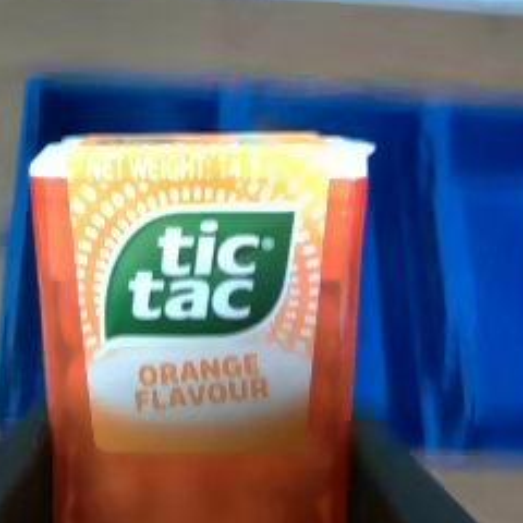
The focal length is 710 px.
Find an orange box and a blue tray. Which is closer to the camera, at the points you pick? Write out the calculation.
Orange box: at (197, 227), depth ≈ 7.8 cm
Blue tray: at (517, 349), depth ≈ 38.1 cm
Depths: 7.8 < 38.1
Closer to the camera: orange box
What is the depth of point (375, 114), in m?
0.348
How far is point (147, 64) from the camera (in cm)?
43.7
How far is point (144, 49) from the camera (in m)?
0.441
